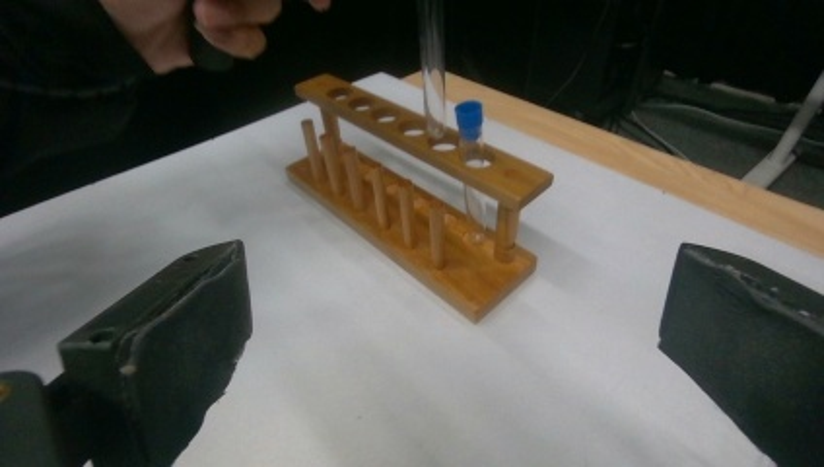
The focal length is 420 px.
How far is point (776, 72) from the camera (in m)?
1.684
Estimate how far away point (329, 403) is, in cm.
24.5
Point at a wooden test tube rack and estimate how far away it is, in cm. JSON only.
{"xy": [411, 224], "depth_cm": 30.1}
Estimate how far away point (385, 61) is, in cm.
143.7
